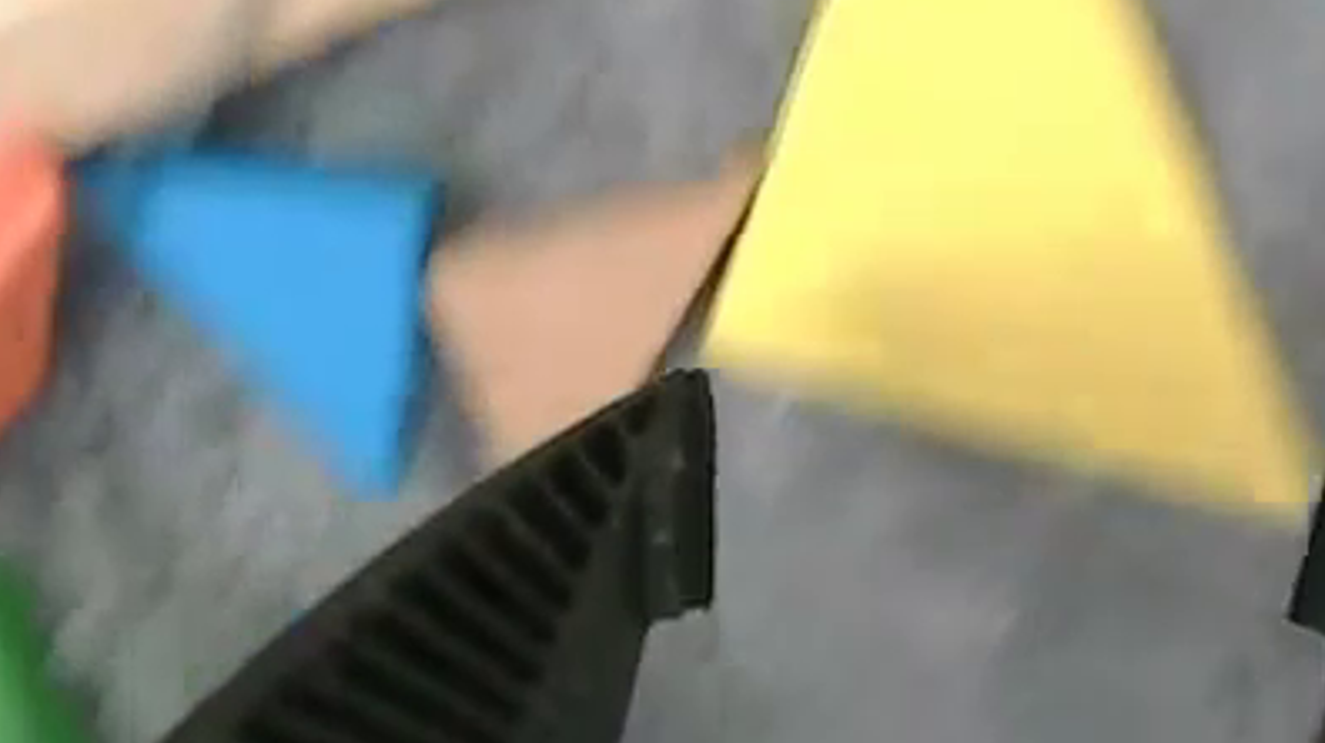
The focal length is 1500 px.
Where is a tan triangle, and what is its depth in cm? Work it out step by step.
Location: (560, 312)
Edges: (448, 363), (733, 230)
Apparent size = √((733 − 448)² + (363 − 230)²) = 315 px
True size ≈ 3.2 cm
Distance from the camera = focal length × true size / apparent size = 1500 × 3.2 / 315 = 15.2 cm
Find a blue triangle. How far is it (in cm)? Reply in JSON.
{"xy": [292, 262], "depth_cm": 14.6}
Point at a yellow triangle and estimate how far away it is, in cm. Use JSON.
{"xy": [985, 256], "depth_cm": 15.4}
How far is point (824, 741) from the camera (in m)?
0.184
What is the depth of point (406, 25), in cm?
14.5
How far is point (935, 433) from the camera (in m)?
0.169
